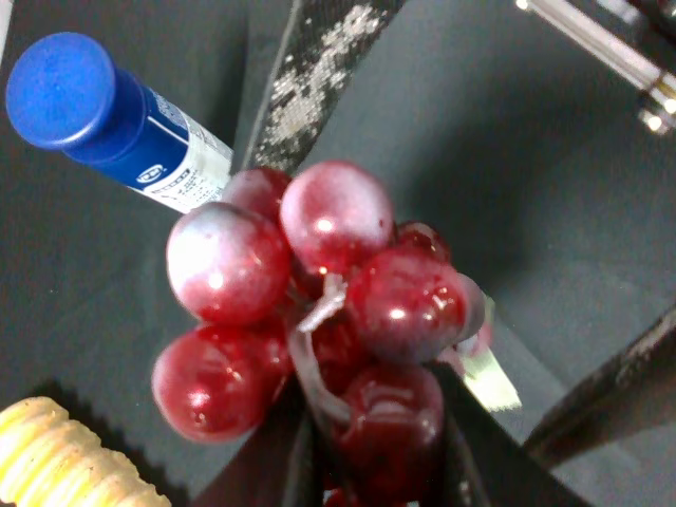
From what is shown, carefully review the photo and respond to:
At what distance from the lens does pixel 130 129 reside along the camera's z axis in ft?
0.85

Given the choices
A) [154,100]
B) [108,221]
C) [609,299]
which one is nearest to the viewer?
[154,100]

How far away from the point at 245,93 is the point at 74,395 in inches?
8.60

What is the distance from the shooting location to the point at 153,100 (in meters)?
0.27

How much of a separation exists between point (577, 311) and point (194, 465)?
247 mm

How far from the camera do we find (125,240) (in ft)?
1.36

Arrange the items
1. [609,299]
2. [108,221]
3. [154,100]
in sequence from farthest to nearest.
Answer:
[108,221]
[609,299]
[154,100]

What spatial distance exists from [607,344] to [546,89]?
0.15 m

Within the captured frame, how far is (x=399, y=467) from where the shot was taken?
0.09 meters

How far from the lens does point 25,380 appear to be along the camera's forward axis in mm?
413

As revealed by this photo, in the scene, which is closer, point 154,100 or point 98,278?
point 154,100

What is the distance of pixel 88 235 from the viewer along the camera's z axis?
42.0 centimetres

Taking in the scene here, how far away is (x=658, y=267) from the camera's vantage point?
368 millimetres

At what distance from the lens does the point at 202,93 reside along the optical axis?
418mm

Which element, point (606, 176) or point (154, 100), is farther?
point (606, 176)

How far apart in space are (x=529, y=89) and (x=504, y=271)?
0.362 feet

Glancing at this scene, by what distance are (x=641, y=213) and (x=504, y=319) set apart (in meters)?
0.10

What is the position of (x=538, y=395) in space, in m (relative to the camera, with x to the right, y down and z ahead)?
(0.116, 0.084, 0.373)

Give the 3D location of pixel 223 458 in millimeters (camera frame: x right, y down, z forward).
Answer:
(-69, 126, 391)

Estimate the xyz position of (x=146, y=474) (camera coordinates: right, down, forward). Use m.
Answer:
(-0.118, 0.138, 0.398)

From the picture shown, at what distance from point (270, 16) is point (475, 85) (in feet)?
0.46

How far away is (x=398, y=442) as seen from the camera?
90 mm
